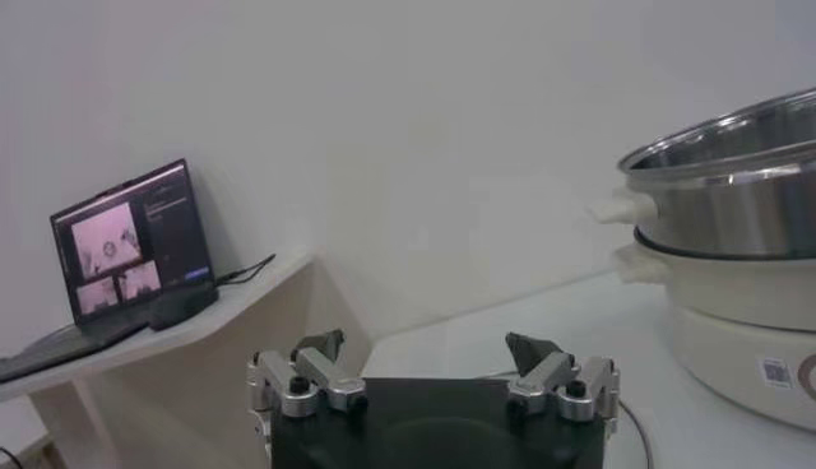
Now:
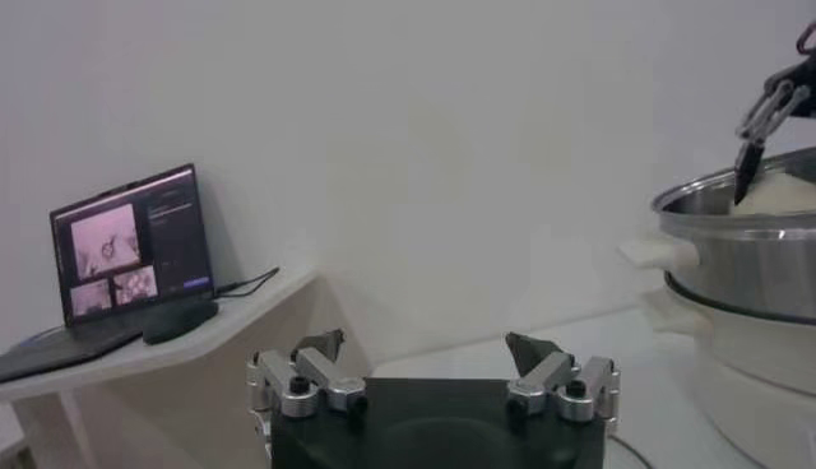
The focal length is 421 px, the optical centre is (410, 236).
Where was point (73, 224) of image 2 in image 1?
[73, 226]
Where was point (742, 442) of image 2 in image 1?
[708, 379]
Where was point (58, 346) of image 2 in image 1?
[68, 341]
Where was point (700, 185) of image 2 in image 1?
[665, 144]
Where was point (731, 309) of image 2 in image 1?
[688, 254]
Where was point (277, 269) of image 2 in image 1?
[273, 255]
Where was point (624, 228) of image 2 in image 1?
[606, 193]
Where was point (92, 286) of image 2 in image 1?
[97, 284]
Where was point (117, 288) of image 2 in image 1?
[122, 284]
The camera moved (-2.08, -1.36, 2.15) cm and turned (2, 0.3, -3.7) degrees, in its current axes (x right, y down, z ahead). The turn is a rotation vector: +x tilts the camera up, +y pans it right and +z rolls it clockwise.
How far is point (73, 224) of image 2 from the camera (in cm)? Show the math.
In image 1: (73, 226)
Lens distortion: small
With the camera's turn undone = (73, 226) rotated by (-2, -0.3, 3.7) degrees = (71, 219)
Shift in y = 219 - 224 = -5 px, too small to triangulate
Depth by eye ~ 87.5 cm
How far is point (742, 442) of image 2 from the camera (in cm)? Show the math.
In image 1: (708, 379)
Lens distortion: small
With the camera's turn undone = (708, 379) rotated by (-2, -0.3, 3.7) degrees = (698, 414)
Shift in x = 698 - 742 = -44 px
Pixels from centre = 698 - 410 = 288 px
Depth = (focal length * move right - pixels from centre * move ahead) / shift = (421 * (-2.08) - 288 * 2.15) / (-44) = (-875.68 - 619.2) / (-44) = -1494.88 / (-44) = 34.0 cm
